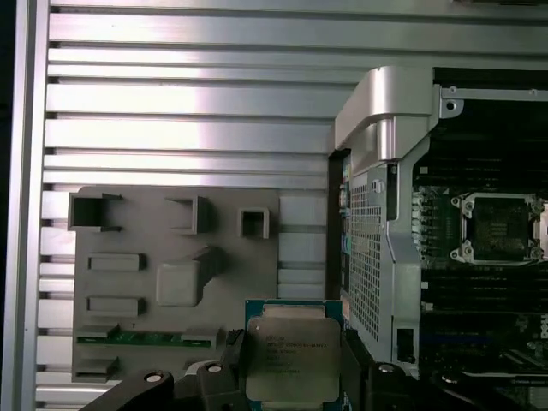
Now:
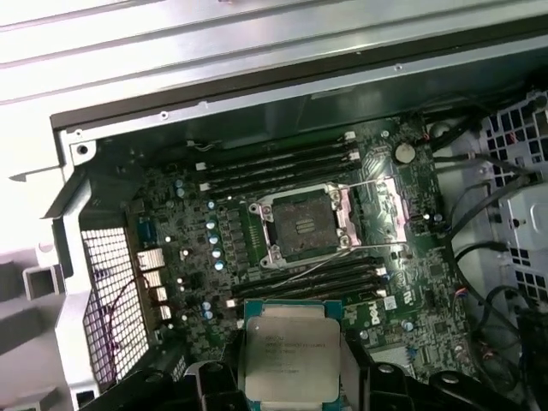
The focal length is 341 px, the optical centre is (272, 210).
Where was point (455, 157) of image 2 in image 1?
out of view
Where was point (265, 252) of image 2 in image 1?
[456, 244]
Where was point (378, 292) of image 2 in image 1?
out of view
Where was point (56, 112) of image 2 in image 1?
[439, 66]
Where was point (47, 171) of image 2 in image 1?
[413, 117]
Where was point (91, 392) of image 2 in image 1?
[411, 330]
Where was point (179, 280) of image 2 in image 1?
hidden
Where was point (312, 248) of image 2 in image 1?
[501, 252]
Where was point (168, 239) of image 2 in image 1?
hidden
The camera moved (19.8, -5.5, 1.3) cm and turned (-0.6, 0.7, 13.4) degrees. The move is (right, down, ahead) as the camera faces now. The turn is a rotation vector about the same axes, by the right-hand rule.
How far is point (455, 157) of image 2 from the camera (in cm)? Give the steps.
Same point in image 1: out of view, so can't triangulate
Depth ~ 36.0 cm
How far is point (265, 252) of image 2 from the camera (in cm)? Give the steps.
Same point in image 1: (456, 244)
Lens distortion: small
Without the rotation = (456, 244) rotated by (0.6, -0.7, -13.4) degrees = (453, 197)
Disparity in x = 453 - 265 = 188 px
Pixels from centre = 453 - 272 = 181 px
Depth = (focal length * move right - pixels from centre * move ahead) / disparity = (341 * 19.8 - 181 * 1.3) / 188 = (6751.8 - 235.3) / 188 = 6516.5 / 188 = 34.7 cm
